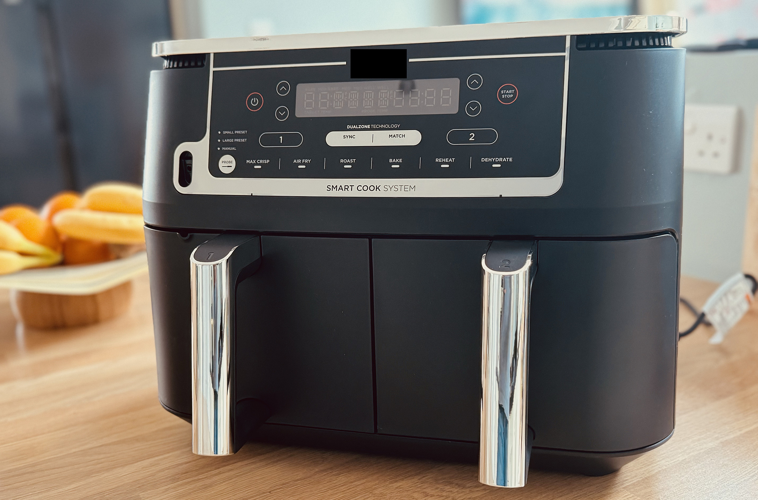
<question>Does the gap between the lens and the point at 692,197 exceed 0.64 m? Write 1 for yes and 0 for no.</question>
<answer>1</answer>
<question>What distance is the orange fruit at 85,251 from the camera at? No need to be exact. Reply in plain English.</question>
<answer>Maybe 1.35 m.</answer>
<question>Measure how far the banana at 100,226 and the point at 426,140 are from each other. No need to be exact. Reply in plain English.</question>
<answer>approx 0.56 m</answer>
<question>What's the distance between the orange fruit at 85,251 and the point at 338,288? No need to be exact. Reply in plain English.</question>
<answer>Around 0.53 m, point to point.</answer>
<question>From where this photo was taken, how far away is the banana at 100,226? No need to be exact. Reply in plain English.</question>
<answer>The depth is 1.31 m.</answer>
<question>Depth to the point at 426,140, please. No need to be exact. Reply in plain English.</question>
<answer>Its depth is about 0.92 m.</answer>
